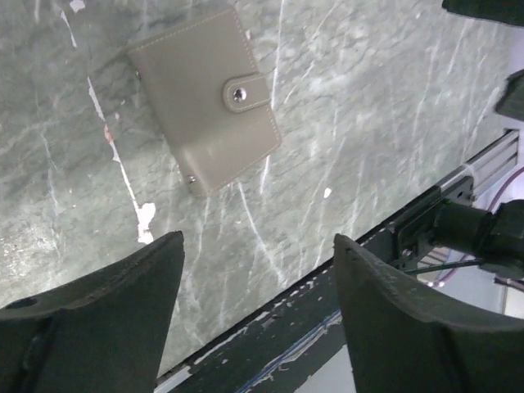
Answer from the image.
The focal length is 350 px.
What's the actual width across the grey card holder (meters)? Round it. Just the number.
0.08

What's the z-distance of the grey card holder from the camera (meters)? Round it. Just the number.
0.23

